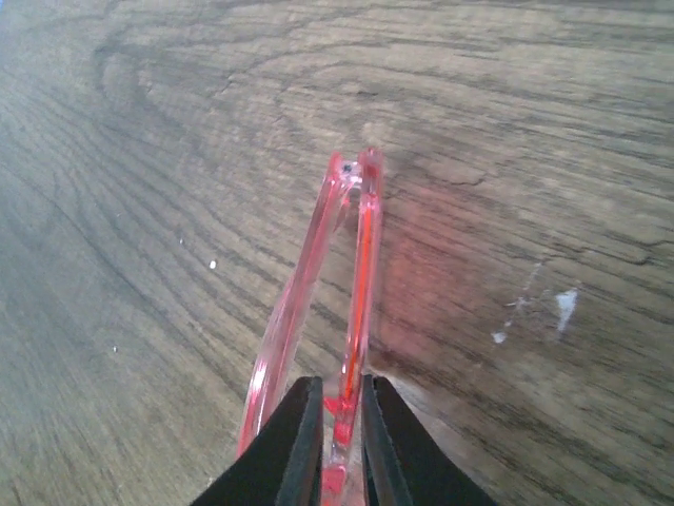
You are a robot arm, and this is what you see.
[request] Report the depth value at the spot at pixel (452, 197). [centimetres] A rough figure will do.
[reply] I'd say 12cm.
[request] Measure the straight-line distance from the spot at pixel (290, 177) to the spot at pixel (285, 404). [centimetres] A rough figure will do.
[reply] Around 10cm.
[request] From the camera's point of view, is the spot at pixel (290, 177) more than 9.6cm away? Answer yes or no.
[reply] yes
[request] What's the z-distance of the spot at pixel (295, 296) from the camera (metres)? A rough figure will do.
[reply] Around 0.15m.
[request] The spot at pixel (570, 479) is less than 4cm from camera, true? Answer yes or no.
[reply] no
